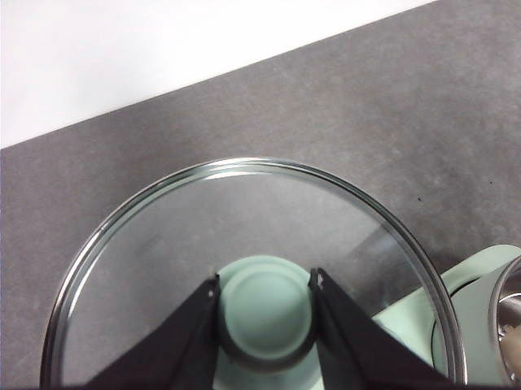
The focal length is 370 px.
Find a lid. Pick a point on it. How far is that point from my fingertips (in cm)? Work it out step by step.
Where the fingertips would meet: pixel (269, 283), depth: about 12.3 cm
Lid: pixel (196, 239), depth: about 38.7 cm
Ahead = object depth - fingertip depth = 38.7 - 12.3 = 26.4 cm
Right of the fingertips: about -7.4 cm
Down from the fingertips: about 1.7 cm
Straight-line distance = sqrt(ahead^2 + right^2 + down^2) = sqrt(26.4^2 + (-7.4)^2 + 1.7^2) = 27.5 cm
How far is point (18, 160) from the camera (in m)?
0.44
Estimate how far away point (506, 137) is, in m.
0.51
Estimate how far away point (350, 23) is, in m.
0.58
